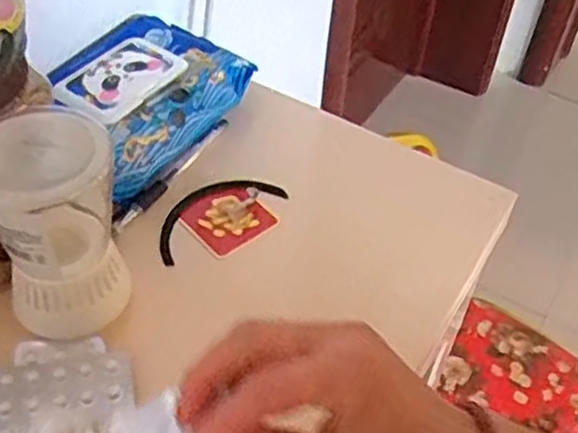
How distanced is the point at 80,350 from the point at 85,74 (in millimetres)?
213

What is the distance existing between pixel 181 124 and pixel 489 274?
1.234 meters

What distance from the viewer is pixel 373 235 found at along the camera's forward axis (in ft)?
2.101

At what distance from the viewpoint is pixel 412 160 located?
604mm

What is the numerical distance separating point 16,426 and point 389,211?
344mm

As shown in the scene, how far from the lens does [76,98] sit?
53.0 cm

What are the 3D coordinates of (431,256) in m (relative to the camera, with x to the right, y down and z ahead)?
(0.119, 0.033, 0.628)

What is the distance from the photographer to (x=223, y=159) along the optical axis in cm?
63.9

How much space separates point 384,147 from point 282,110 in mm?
92

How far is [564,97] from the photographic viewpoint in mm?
2109

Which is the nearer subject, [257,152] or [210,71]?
[210,71]

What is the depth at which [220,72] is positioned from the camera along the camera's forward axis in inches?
22.33

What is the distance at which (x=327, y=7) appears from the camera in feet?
3.167

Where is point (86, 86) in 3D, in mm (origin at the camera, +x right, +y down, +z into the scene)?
(-148, -95, 539)

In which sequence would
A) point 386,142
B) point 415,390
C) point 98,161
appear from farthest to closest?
point 386,142 → point 98,161 → point 415,390

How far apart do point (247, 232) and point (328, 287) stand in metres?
0.146

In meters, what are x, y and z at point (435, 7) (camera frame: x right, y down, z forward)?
(0.373, -0.534, 1.912)

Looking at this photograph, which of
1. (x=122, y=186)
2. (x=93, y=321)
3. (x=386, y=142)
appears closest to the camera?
(x=93, y=321)

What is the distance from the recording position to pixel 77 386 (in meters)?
0.436

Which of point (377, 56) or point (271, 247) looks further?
point (377, 56)

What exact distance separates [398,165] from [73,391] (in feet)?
1.030

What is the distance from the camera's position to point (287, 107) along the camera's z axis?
2.064 ft

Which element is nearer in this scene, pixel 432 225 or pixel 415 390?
pixel 415 390
